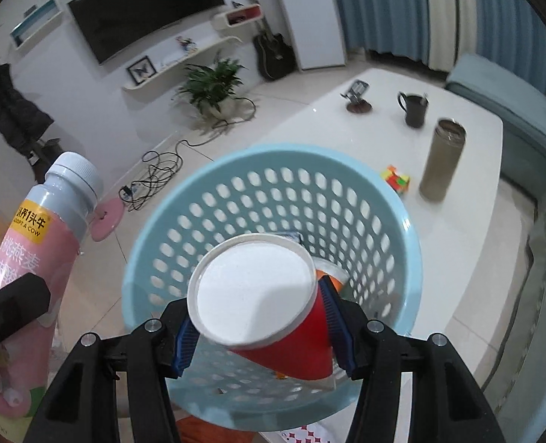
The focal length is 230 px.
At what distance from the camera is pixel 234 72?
138.9cm

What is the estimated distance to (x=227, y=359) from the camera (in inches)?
9.26

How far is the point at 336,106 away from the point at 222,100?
112.0 cm

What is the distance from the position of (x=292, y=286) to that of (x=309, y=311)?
0.47 inches

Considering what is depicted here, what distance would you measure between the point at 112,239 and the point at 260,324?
1.59 metres

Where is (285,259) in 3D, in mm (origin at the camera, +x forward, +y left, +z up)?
(93, -5, -15)

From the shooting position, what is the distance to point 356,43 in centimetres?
173.4

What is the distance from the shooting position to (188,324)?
0.257 feet

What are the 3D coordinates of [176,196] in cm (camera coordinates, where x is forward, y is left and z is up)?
(25.0, 11.2, 2.9)

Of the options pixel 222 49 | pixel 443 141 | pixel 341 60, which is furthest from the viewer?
pixel 341 60

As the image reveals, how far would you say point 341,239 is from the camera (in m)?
0.30

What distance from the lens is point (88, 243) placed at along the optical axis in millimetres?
1316

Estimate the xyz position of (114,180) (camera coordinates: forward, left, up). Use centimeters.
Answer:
(151.7, 125.9, 33.5)

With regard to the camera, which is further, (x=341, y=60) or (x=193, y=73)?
(x=341, y=60)

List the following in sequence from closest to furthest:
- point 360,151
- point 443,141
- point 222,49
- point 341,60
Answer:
point 443,141 < point 360,151 < point 222,49 < point 341,60

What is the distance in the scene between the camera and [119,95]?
1.21 metres

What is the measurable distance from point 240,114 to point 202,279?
181.7 cm

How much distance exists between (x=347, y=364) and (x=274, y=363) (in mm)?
34

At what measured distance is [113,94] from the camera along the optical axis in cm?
116.8

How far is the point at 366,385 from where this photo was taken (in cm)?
4.9

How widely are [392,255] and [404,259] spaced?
0.089ft

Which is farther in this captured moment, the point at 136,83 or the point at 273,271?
the point at 136,83

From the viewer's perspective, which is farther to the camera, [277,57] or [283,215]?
[277,57]
